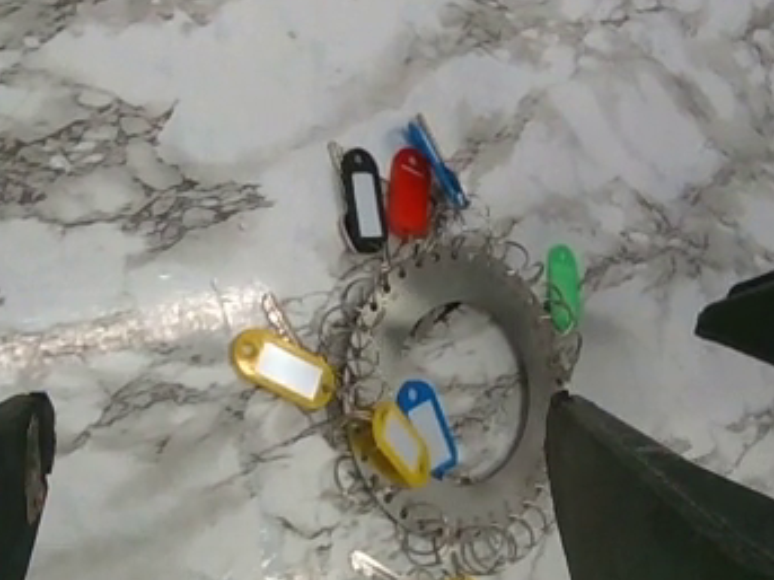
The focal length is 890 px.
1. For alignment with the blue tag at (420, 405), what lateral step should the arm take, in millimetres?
47mm to the right
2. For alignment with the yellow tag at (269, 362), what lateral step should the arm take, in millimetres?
20mm to the left
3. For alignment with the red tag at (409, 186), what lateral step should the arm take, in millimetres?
43mm to the right
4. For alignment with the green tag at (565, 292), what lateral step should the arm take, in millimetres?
131mm to the right
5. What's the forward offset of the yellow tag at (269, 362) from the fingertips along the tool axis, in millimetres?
135mm
